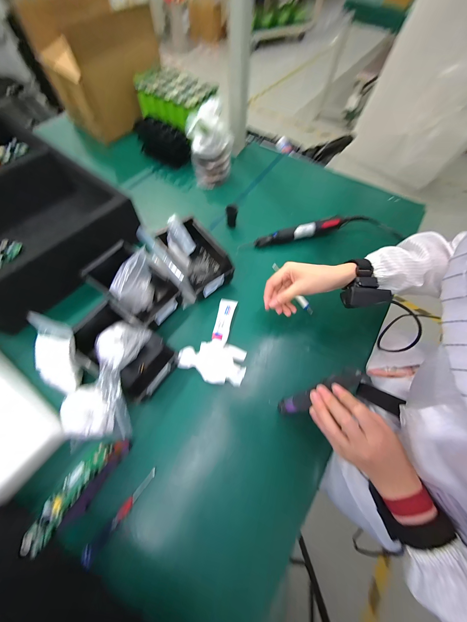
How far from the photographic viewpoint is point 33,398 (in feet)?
1.273

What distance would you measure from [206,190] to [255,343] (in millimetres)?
507

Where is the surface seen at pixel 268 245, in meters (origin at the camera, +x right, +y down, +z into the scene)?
(0.090, -0.170, 0.555)

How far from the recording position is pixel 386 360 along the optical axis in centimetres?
43.4

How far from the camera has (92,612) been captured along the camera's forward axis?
323 mm

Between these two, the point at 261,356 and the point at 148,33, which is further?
the point at 148,33

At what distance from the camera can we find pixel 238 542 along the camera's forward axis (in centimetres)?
101.2

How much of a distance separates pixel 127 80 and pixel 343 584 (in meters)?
1.809

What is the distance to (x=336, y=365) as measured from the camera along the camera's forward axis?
42.8cm

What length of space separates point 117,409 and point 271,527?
142.2 cm

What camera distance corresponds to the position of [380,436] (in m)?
0.259

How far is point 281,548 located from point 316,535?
432 millimetres

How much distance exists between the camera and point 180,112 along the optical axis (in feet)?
2.025

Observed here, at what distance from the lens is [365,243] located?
556 mm

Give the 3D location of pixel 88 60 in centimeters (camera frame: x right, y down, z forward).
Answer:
(-39.8, -68.6, 58.4)

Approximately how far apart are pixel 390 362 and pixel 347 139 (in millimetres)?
977

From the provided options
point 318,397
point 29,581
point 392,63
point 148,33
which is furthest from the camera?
point 392,63

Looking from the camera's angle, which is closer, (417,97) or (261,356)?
(261,356)

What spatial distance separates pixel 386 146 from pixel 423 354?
6.781 feet

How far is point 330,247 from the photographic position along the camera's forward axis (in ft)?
1.830

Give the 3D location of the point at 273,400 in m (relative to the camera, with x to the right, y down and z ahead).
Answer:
(0.072, 0.164, 0.389)

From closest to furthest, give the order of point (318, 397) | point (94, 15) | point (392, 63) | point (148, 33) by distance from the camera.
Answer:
point (318, 397)
point (94, 15)
point (148, 33)
point (392, 63)

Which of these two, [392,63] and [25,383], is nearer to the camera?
[25,383]
